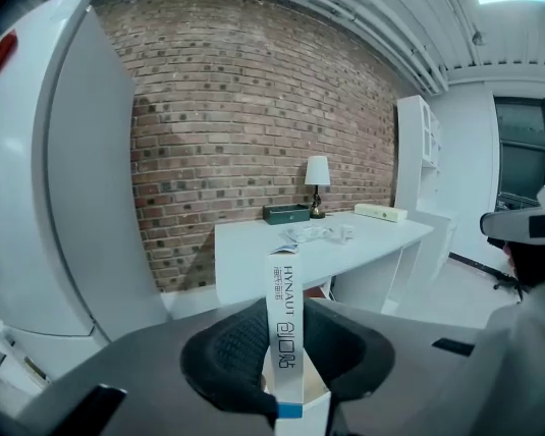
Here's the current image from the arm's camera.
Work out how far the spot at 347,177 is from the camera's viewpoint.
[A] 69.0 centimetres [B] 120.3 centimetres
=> B
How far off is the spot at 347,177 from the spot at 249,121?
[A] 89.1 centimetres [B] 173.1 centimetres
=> A
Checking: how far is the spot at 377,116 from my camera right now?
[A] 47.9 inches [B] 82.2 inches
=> A
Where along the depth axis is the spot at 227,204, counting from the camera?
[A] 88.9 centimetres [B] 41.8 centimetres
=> A
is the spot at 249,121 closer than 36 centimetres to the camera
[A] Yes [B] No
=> B
